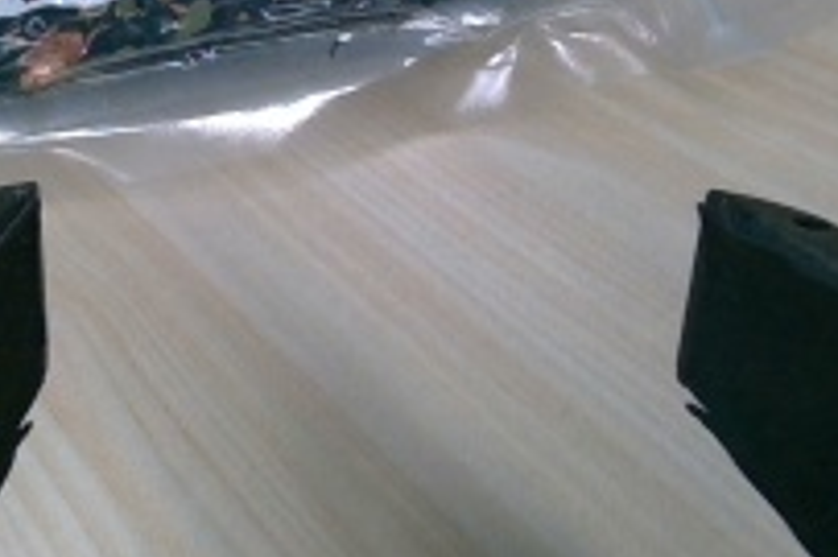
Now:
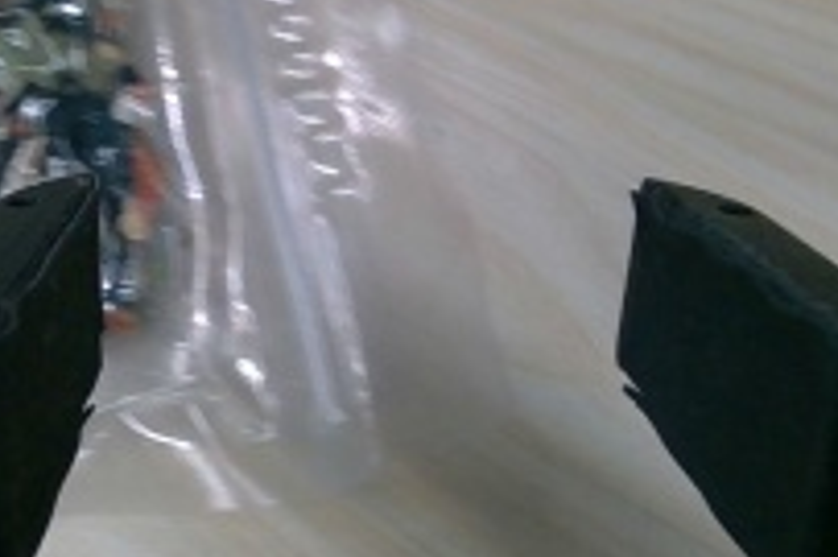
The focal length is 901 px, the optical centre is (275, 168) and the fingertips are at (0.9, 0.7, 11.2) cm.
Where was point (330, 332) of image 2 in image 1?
out of view
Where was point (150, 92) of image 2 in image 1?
out of view
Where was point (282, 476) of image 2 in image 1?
[674, 67]
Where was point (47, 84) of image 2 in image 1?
out of view
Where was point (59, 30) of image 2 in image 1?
out of view
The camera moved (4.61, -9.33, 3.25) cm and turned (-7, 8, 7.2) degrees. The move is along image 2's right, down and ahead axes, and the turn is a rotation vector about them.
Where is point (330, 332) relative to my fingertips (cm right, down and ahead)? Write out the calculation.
In image 1: out of view, so can't triangulate
Depth by eye: about 15.3 cm
Right of the camera = (x - centre x) * depth / focal length = (330 - 275) * 15.3 / 901 = 0.9 cm
Down from the camera = (y - centre y) * depth / focal length = (332 - 168) * 15.3 / 901 = 2.8 cm
From the fingertips = (right, down, depth) - fingertips = (0.9, 2.8, 15.3) - (0.9, 0.7, 11.2) = (0.0, 2.1, 4.1) cm
Would closing now pinch that exact spot? no
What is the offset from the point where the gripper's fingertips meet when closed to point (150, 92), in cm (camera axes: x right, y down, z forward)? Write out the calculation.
In image 1: out of view, so can't triangulate
Depth by eye: about 17.2 cm
Right of the camera = (x - centre x) * depth / focal length = (150 - 275) * 17.2 / 901 = -2.4 cm
Down from the camera = (y - centre y) * depth / focal length = (92 - 168) * 17.2 / 901 = -1.5 cm
From the fingertips = (right, down, depth) - fingertips = (-2.4, -1.5, 17.2) - (0.9, 0.7, 11.2) = (-3.3, -2.2, 6.0) cm
Would closing now pinch that exact spot? no
